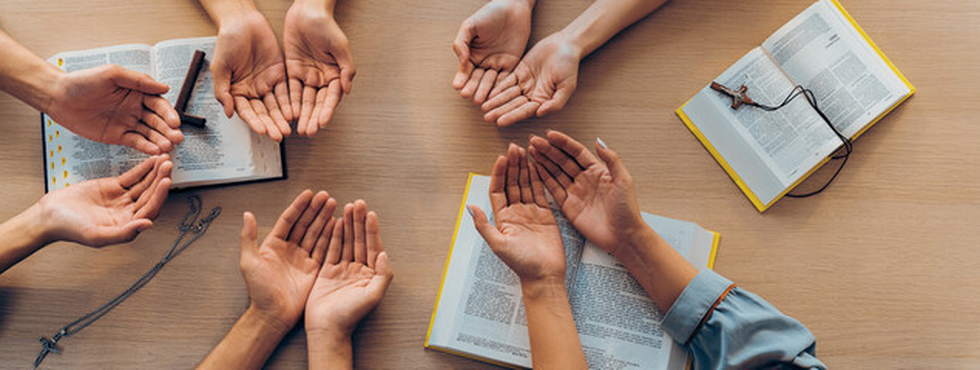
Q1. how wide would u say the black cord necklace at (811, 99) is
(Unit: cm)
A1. roughly 13.3 cm

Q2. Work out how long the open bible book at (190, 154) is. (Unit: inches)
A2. roughly 11.8 in

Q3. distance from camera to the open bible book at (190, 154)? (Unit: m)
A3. roughly 0.807 m

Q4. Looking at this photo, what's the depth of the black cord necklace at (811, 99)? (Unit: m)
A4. roughly 0.813 m

